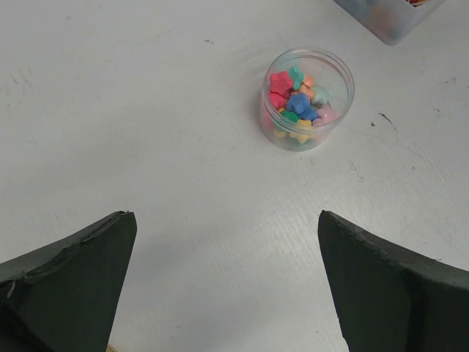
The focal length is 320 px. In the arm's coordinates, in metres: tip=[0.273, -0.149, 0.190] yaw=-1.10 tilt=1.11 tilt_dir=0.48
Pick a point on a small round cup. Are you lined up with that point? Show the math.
Small round cup: pixel (319, 64)
Where the gripper would land, going straight down: (228, 237)
Offset right in the image ≈ 0.086 m
Offset up in the image ≈ 0.160 m
Image right, in the arm's axes = (cos(yaw), sin(yaw)) = (cos(-1.10), sin(-1.10)) = (0.454, -0.891)
Image up, in the arm's axes = (-sin(yaw), cos(yaw)) = (0.891, 0.454)
Move = offset right · image right + offset up · image up = 0.086 · (0.454, -0.891) + 0.160 · (0.891, 0.454) = (0.182, -0.004) m
New position = tip + move = (0.273, -0.149) + (0.182, -0.004) = (0.455, -0.153) m
Distance to move = √(0.182² + (-0.004)²) = 0.182 m
Lined up (within 0.02 m)? 0.182 ≥ 0.02, so no
